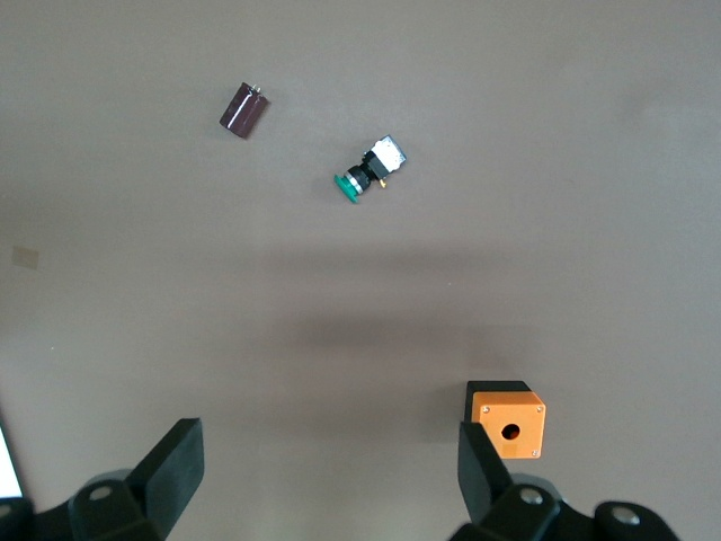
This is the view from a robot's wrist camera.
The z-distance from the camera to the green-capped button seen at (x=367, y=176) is 48.7 centimeters.
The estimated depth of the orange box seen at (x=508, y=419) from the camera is 50.9 centimeters.
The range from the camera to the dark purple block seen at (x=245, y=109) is 46.6 centimeters.
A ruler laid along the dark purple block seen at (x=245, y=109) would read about 5.4 centimeters.
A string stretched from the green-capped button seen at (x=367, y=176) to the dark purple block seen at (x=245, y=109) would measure 15.0 centimeters.
